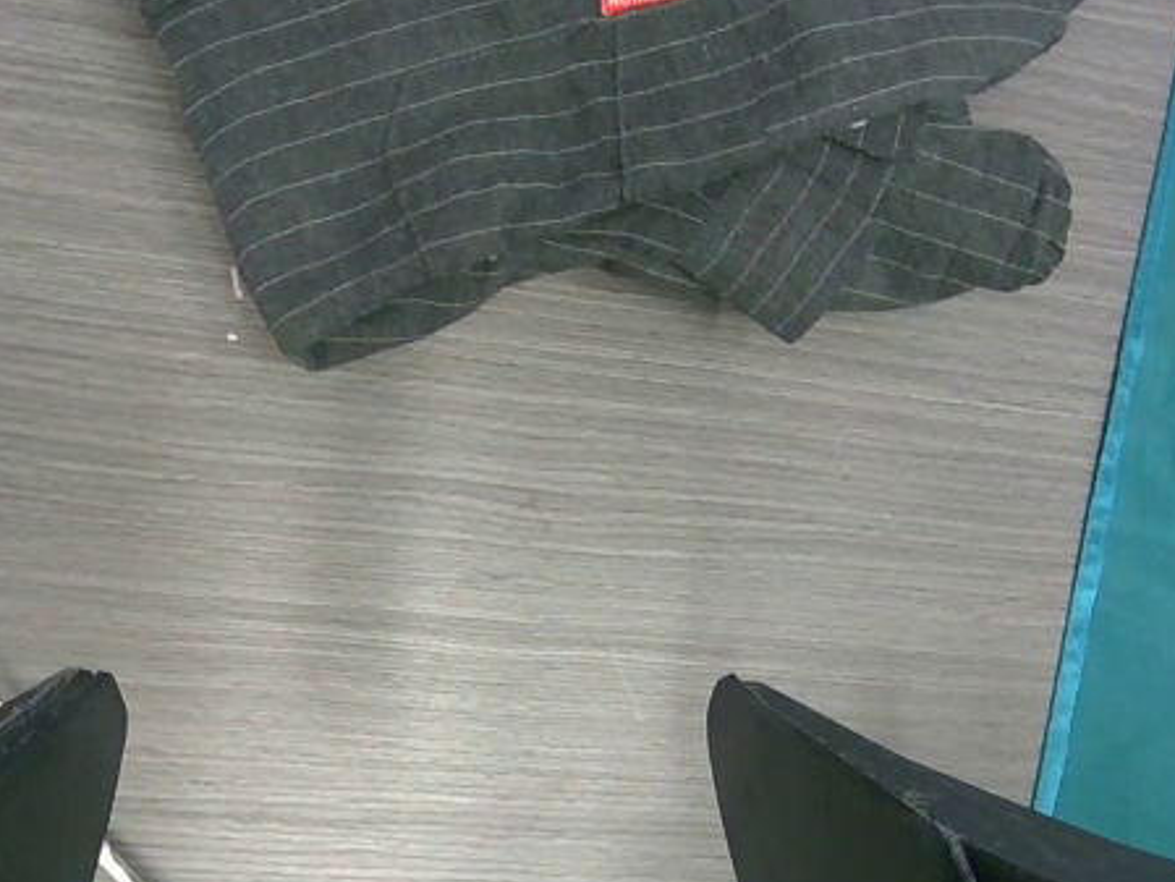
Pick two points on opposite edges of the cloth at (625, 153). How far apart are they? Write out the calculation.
True size ≈ 26.4 cm
Endpoints: (200, 153), (1045, 153)
Size in pixels = 1045 - 200 = 845 px
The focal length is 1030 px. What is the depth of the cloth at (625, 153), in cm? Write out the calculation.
Distance from the camera = focal length · true size / size in pixels = 1030 · 26.4 / 845 = 32.2 cm
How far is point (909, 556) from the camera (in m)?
0.378
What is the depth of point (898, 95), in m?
0.302
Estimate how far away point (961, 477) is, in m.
0.383
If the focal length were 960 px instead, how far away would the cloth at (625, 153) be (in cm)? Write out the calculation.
Distance from the camera = focal length · true size / size in pixels = 960 · 26.4 / 845 = 30.0 cm
